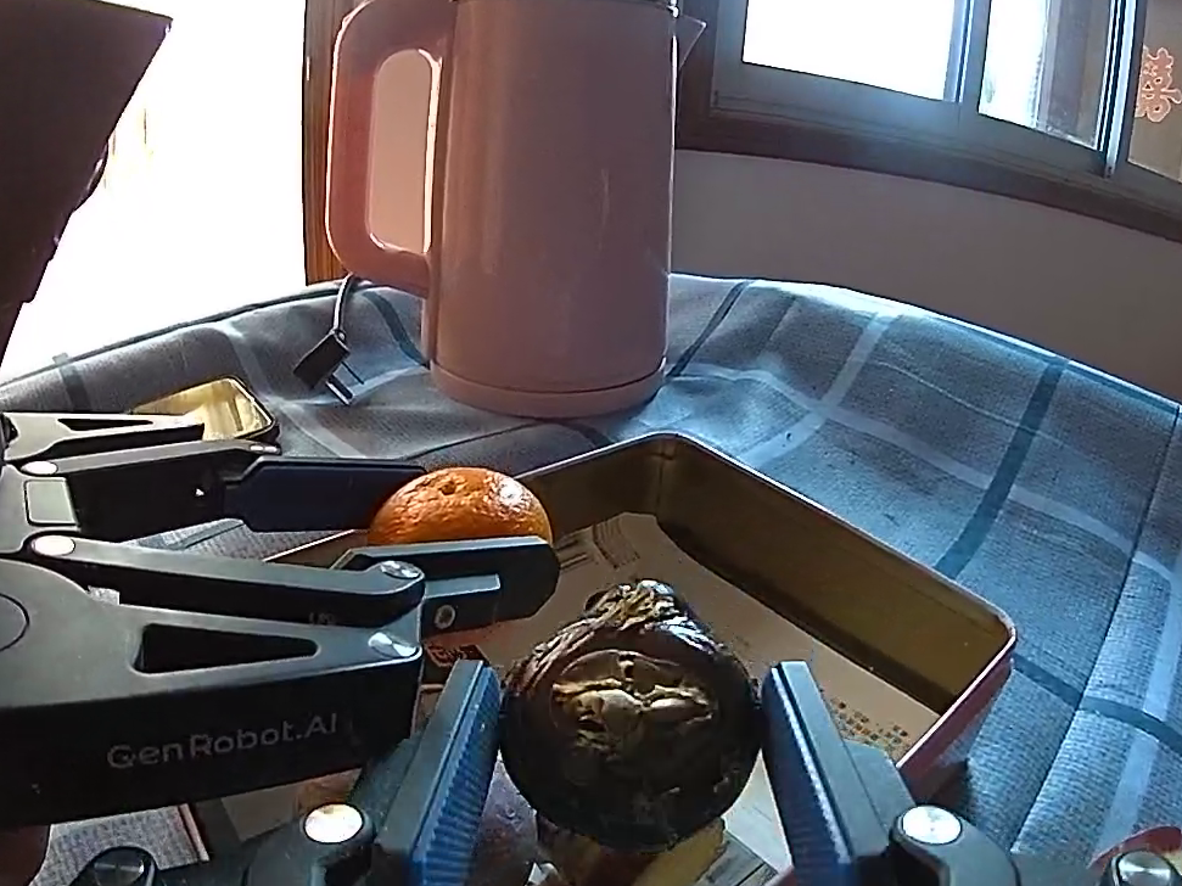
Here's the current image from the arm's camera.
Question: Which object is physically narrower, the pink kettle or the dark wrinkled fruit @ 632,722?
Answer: dark wrinkled fruit

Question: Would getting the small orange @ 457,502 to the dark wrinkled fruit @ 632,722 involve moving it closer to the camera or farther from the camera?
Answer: closer

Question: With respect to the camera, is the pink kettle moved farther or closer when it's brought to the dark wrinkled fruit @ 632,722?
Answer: closer

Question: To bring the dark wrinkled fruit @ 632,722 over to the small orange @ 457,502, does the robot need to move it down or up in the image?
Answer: up

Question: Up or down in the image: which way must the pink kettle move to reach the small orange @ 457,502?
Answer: down

